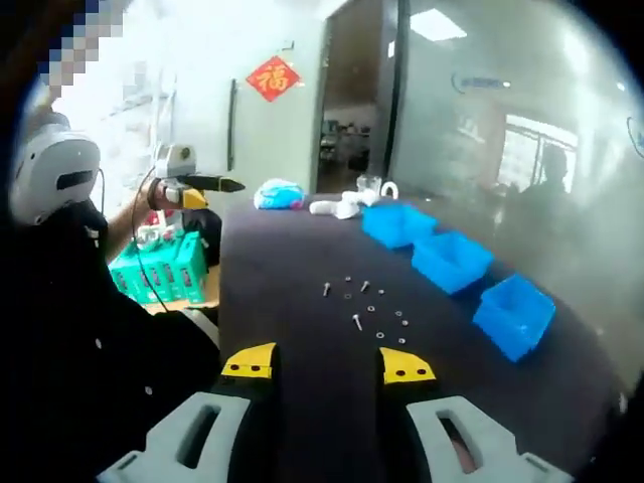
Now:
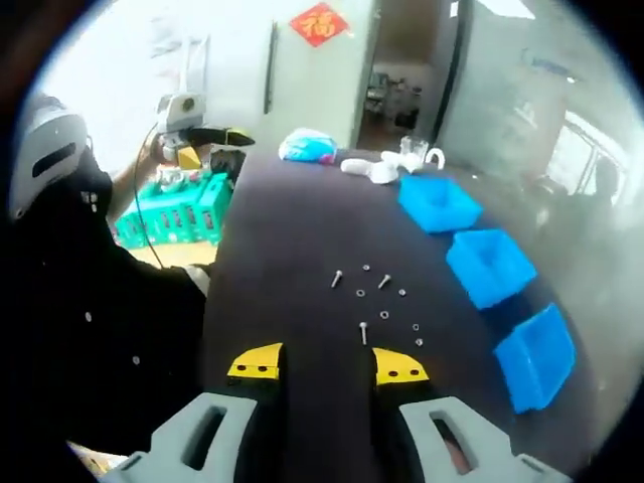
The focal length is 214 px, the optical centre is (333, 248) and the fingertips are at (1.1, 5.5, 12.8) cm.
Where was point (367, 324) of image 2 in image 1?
[359, 316]
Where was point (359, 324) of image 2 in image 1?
[352, 317]
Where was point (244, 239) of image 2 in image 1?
[239, 269]
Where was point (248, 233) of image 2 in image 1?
[241, 264]
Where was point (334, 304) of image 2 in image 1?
[327, 307]
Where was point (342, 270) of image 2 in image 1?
[329, 282]
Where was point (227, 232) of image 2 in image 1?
[224, 266]
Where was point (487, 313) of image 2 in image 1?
[457, 295]
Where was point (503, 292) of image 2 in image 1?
[468, 277]
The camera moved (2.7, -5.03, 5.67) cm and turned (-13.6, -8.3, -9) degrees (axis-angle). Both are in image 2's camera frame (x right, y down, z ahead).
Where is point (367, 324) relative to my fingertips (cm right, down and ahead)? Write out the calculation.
Match in image 1: (359, 316)
Lens distortion: small
Corrected for the turn = (359, 316) rotated by (13.6, 8.3, 9) degrees = (382, 270)
Parallax in y = 270 - 324 = -54 px
Pixels from centre = 270 - 248 = 22 px
Depth = (focal length * move down - pixels from centre * move ahead) / parallax = (214 * (-5.03) - 22 * 5.67) / (-54) = (-1076.42 - 124.74) / (-54) = -1201.16 / (-54) = 22.2 cm
Right of the camera: about 3.7 cm
Down from the camera: about 8.3 cm
From the fingertips = (right, down, depth) - fingertips = (3.7, 8.3, 22.2) - (1.1, 5.5, 12.8) = (2.6, 2.8, 9.4) cm
If I closed now, would that point be between the fingertips? no
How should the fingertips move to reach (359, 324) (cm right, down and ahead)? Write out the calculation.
Match in image 1: (352, 317)
Lens distortion: small
Corrected for the turn = (352, 317) rotated by (13.6, 8.3, 9) degrees = (375, 269)
Parallax in y = 269 - 324 = -55 px
Pixels from centre = 269 - 248 = 21 px
Depth = (focal length * move down - pixels from centre * move ahead) / parallax = (214 * (-5.03) - 21 * 5.67) / (-55) = (-1076.42 - 119.07) / (-55) = -1195.49 / (-55) = 21.7 cm
Right of the camera: about 2.8 cm
Down from the camera: about 8.1 cm
From the fingertips = (right, down, depth) - fingertips = (2.8, 8.1, 21.7) - (1.1, 5.5, 12.8) = (1.7, 2.6, 8.9) cm
If I closed now, would that point be between the fingertips? no
